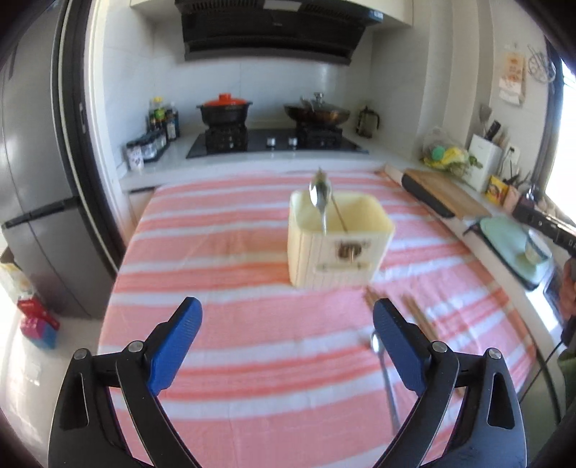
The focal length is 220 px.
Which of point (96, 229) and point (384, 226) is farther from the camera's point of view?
point (96, 229)

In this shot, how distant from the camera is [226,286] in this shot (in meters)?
0.374

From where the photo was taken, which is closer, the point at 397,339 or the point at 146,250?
the point at 397,339

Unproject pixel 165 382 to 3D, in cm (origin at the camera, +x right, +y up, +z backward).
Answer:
(-4.7, -5.6, -6.4)

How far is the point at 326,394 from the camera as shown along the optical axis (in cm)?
23.9

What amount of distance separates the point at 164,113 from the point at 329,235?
42.12 inches

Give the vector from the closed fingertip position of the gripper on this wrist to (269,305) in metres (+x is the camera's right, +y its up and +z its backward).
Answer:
(-0.026, -0.074, -0.220)

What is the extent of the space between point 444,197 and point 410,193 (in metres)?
0.150

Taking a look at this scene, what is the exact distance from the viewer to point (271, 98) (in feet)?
3.518

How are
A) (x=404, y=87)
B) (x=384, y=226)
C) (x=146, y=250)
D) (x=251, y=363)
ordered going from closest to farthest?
1. (x=251, y=363)
2. (x=384, y=226)
3. (x=146, y=250)
4. (x=404, y=87)

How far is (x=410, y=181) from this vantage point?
0.689 m

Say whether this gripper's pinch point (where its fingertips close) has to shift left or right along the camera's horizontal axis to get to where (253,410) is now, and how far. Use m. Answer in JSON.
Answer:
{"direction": "left", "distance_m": 0.041}

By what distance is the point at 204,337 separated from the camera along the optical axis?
0.295m

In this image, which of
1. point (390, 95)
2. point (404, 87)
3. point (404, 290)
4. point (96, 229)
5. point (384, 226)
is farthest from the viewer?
point (390, 95)

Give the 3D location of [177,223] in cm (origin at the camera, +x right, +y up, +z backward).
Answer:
(-26.9, 3.8, -50.6)

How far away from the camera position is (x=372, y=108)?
111.5 centimetres

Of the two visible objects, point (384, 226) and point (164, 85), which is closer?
point (384, 226)

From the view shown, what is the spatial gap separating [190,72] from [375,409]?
4.698 ft

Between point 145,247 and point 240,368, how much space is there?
1.125ft

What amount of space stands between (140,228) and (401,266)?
0.628 metres

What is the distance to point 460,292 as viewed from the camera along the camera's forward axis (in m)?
0.369

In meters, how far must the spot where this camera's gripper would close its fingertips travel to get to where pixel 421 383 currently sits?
0.091

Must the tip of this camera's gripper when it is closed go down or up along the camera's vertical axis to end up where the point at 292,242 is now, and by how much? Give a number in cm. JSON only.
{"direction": "up", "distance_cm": 2.8}

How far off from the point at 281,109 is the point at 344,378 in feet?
4.192

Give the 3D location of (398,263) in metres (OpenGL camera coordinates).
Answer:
(0.243, -0.054, -0.436)

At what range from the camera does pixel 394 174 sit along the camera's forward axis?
779mm

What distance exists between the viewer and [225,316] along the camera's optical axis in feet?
1.071
